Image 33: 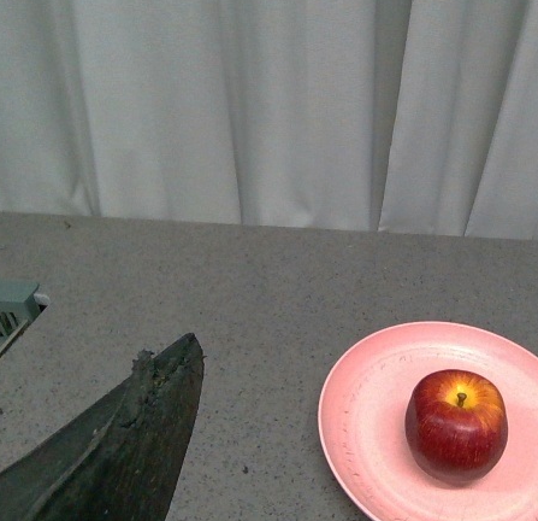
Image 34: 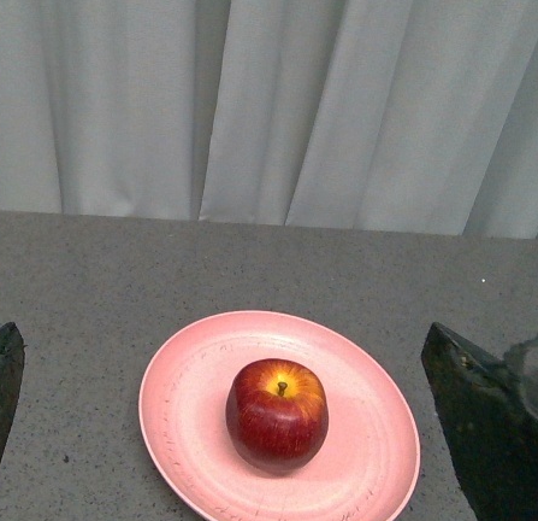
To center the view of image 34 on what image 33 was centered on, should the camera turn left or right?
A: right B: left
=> B
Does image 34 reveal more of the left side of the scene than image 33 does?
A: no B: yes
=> A
